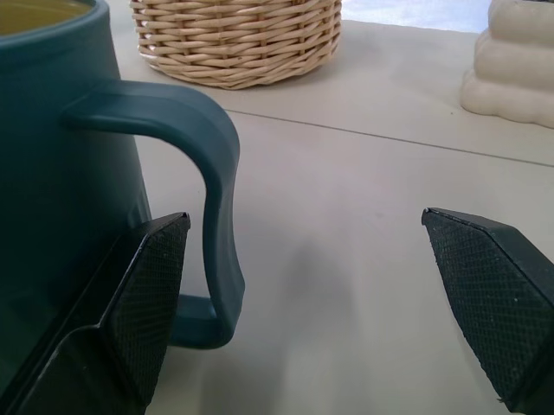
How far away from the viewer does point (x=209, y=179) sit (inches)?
3in
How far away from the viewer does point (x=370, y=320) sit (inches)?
5in
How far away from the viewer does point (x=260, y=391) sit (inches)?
4in
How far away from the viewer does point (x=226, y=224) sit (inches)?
3in
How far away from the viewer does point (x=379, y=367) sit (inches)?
4in
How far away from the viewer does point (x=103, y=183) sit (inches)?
3in
